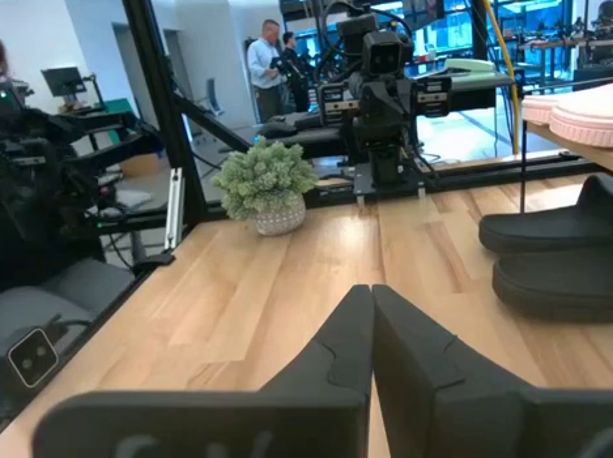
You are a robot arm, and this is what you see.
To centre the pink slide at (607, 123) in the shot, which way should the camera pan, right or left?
Right.
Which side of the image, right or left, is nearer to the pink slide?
Right.
